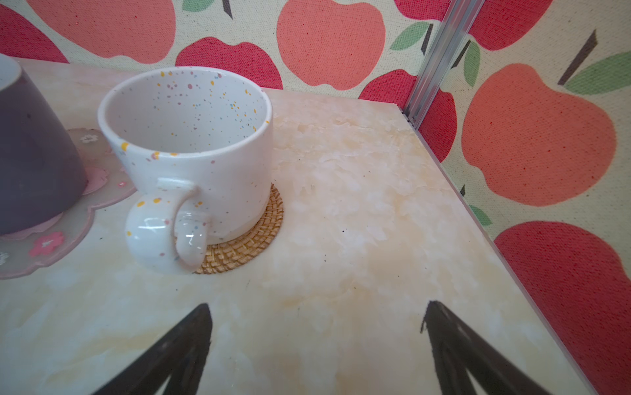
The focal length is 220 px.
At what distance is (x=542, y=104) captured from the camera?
264 mm

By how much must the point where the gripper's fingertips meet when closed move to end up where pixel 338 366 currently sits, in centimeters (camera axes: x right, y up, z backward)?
(1.4, -5.6, -4.9)

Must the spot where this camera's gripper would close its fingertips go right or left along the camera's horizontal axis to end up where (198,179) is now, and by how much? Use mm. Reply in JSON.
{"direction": "left", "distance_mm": 61}

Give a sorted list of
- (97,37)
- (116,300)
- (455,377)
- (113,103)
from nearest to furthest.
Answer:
(455,377)
(113,103)
(116,300)
(97,37)

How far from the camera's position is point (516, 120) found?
29.3cm

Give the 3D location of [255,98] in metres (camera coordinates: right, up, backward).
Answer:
(-0.043, 0.061, -0.157)

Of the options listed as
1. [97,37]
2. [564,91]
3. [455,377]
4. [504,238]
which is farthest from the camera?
[97,37]

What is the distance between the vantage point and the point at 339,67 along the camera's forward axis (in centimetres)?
42.0

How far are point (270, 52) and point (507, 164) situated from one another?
0.40m

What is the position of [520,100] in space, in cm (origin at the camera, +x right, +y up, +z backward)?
(26.7, 11.0, -28.9)

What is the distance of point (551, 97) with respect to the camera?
0.26 m

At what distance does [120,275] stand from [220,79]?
0.15 meters

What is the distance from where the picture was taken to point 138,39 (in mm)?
354

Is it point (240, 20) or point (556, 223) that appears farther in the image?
point (240, 20)

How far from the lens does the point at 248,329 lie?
5.86 inches

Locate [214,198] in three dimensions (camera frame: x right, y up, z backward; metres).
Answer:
(-0.058, -0.004, -0.125)

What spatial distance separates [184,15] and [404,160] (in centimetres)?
39.4

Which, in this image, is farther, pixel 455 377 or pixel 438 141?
pixel 438 141

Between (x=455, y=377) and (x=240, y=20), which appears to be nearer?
(x=455, y=377)

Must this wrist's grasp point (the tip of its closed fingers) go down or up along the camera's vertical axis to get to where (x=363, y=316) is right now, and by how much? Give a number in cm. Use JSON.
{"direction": "down", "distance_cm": 3.7}

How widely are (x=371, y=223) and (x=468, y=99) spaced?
296mm

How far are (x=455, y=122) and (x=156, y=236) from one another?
454 mm

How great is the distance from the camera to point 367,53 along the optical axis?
0.41 meters

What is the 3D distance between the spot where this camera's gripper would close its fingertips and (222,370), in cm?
8.5

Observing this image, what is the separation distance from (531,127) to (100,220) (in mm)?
463

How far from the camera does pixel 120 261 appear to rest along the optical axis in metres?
0.16

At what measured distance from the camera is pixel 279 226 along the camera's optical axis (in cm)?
19.9
